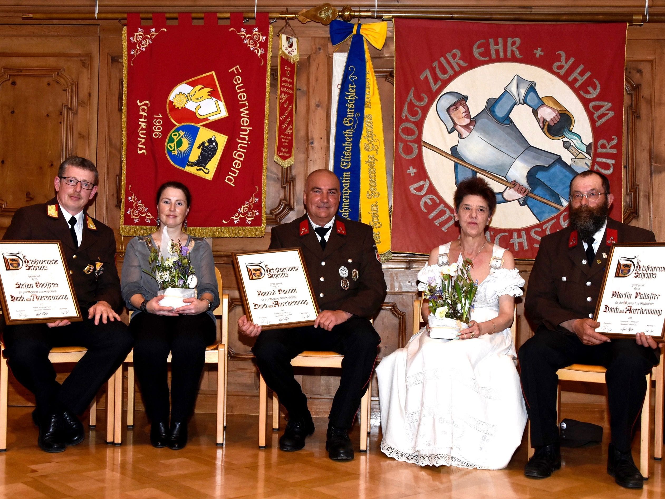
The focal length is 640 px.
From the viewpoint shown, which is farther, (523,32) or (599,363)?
(523,32)

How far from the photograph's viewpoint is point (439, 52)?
4625 millimetres

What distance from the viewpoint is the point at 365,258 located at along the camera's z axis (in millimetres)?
4082

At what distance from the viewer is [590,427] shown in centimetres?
395

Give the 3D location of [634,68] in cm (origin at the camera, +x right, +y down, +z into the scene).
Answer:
(218, -130, 461)

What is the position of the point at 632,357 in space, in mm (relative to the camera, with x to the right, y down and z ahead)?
(1500, 540, 3193)

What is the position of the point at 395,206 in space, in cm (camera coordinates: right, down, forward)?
(46, -31, 464)

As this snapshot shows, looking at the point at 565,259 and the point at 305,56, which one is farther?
the point at 305,56

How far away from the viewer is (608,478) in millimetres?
3229

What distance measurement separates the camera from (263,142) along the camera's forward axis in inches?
184

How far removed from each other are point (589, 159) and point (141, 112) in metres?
3.27

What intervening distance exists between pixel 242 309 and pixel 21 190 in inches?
75.2

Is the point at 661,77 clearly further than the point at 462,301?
Yes

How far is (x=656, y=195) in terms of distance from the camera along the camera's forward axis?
15.0 feet

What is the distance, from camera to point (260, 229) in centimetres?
469

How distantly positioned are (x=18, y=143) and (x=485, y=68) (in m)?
3.55

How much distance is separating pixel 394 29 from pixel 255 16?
1.02m

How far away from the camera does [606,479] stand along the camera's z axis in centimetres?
322

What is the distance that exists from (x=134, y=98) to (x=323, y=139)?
1.43 m

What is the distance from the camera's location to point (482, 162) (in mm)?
4602

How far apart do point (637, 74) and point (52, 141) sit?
435 centimetres
